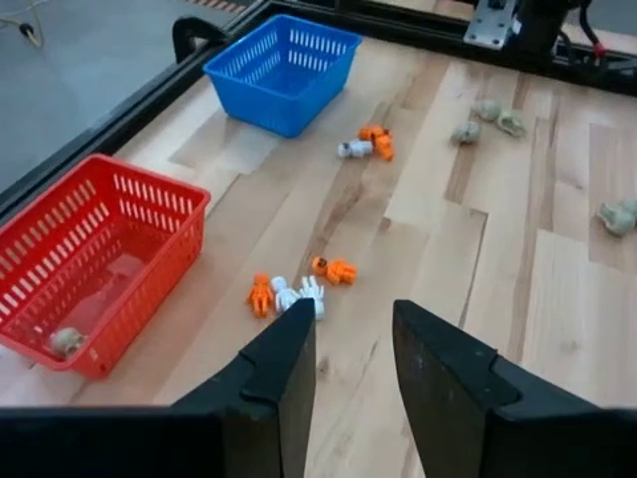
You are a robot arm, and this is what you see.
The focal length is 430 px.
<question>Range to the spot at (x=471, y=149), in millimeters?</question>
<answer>About 451 mm.</answer>
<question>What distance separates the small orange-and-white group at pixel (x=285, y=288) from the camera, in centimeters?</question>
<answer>About 32.2 cm.</answer>
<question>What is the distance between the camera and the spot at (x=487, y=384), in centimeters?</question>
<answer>About 6.4 cm.</answer>
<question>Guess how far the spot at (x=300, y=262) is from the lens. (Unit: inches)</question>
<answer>About 13.8 in.</answer>
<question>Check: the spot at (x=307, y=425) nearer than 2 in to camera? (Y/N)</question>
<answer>N.</answer>
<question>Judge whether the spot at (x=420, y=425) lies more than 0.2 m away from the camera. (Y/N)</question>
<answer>N.</answer>
